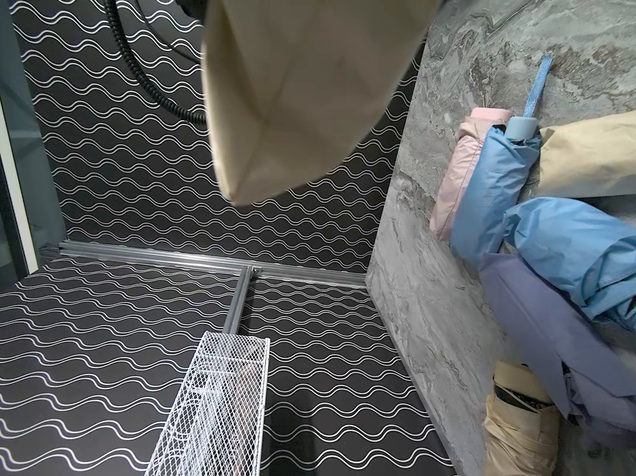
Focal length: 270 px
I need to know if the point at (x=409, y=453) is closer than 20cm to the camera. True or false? False.
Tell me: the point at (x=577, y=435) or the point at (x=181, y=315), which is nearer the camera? The point at (x=577, y=435).
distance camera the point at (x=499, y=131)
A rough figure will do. Around 35cm.
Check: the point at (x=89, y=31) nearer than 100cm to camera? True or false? True.
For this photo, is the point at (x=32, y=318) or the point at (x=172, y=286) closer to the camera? The point at (x=32, y=318).
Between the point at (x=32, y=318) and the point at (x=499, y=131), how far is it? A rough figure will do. Around 93cm.
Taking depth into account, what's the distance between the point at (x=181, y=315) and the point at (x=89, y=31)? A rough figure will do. Around 65cm.
